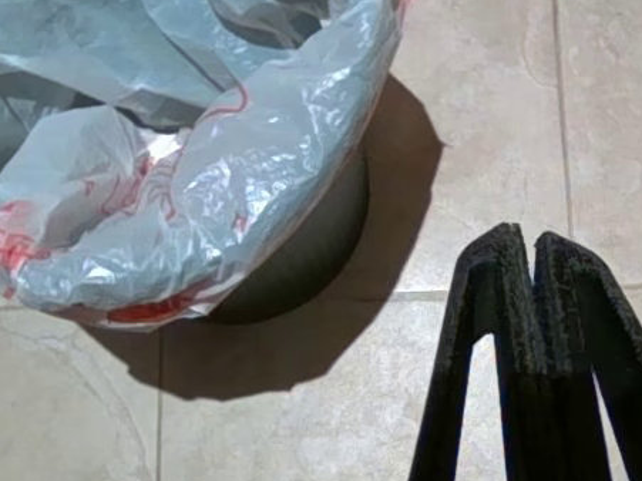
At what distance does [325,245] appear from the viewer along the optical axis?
2.025 ft

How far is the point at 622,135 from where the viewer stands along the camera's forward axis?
673 mm

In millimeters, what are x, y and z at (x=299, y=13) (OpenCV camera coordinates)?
(-10, -120, 497)

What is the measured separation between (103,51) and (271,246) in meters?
0.216

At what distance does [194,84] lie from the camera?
0.609 meters

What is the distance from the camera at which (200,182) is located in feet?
1.417

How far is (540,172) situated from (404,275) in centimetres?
12.9

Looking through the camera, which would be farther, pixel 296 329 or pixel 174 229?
pixel 296 329

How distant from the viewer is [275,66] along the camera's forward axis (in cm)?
44.8

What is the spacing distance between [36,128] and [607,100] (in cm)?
40.5

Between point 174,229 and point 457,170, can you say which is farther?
point 457,170

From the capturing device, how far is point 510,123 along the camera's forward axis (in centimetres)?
68.9

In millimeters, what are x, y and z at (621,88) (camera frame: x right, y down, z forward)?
(231, -118, 680)

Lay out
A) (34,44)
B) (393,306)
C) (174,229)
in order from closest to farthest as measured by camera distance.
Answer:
(174,229)
(34,44)
(393,306)

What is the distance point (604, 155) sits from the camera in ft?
2.204

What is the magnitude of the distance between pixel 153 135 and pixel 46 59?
80mm

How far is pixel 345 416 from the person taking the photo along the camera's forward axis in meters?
0.658

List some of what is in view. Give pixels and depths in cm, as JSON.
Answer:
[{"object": "white bag", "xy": [114, 64], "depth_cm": 58.0}]
